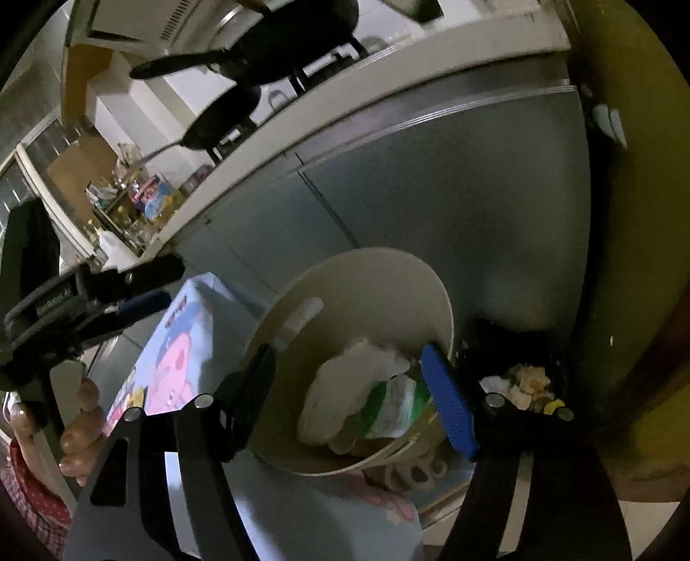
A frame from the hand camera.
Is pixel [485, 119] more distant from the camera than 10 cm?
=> Yes.
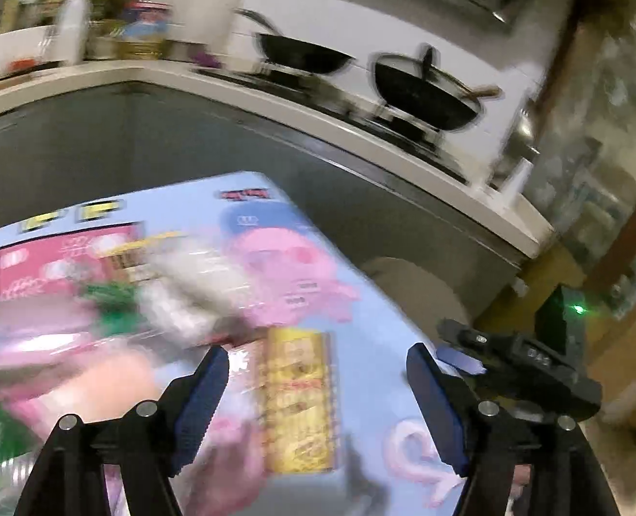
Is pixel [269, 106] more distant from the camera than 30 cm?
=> Yes.
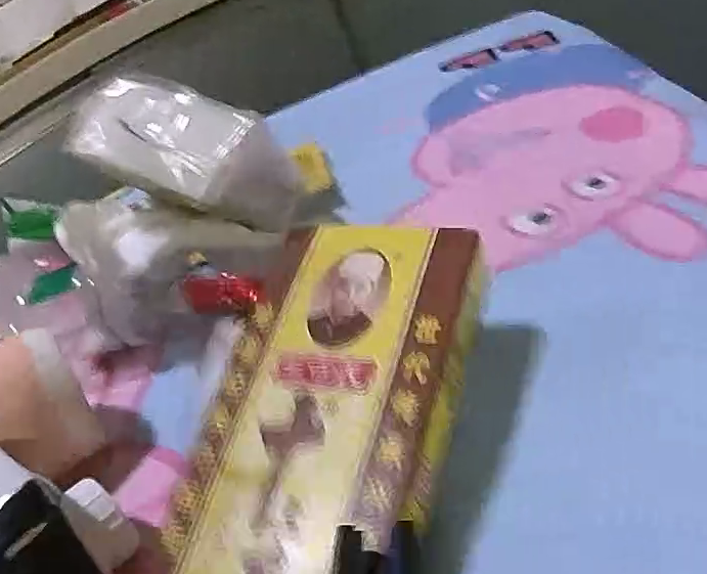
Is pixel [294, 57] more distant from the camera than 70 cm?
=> Yes.
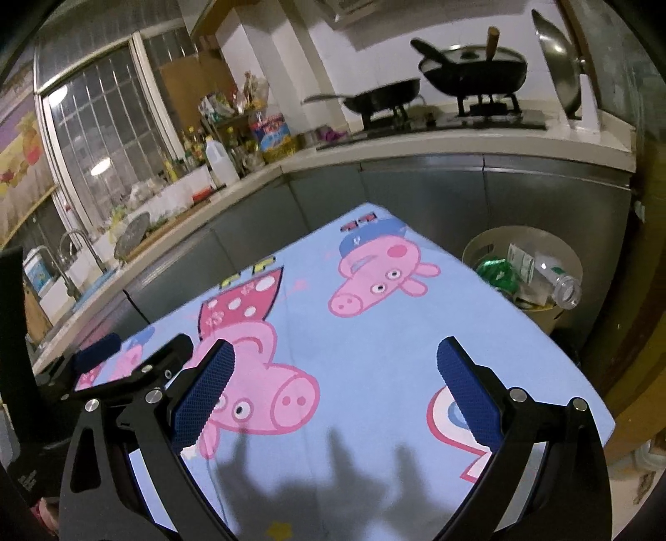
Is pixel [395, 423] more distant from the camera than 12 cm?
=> Yes.
